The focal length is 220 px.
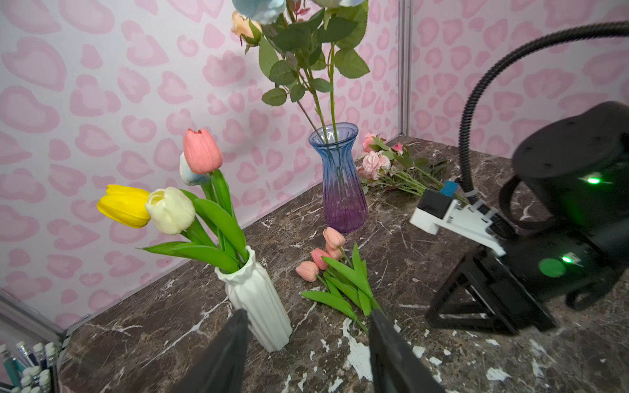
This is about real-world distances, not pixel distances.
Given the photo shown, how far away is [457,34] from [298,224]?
0.680 meters

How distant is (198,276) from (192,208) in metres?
0.397

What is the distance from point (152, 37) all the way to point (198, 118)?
0.159 m

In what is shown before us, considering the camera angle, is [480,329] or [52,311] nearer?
[480,329]

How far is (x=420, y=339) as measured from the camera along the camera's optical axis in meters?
0.327

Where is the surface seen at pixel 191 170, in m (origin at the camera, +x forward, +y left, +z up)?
(0.229, 0.121, 0.024)

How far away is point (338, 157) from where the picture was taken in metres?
0.437

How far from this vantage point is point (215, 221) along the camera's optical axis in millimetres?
239

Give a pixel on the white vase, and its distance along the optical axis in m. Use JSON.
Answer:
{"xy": [255, 299], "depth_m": 0.288}

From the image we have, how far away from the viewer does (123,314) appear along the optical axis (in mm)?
496

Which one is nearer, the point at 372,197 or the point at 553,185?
the point at 553,185

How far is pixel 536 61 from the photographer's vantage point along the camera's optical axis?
1.724 feet

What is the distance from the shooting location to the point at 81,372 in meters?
0.413

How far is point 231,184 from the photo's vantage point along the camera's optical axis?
61.9cm

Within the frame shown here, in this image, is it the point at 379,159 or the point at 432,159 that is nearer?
the point at 379,159

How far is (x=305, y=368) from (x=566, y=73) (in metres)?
0.792

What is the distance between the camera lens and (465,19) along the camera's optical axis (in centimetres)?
60.0

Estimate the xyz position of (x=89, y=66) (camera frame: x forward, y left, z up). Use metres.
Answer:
(0.405, 0.403, 0.224)

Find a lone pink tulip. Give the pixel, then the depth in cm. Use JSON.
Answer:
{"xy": [202, 151], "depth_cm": 21.9}
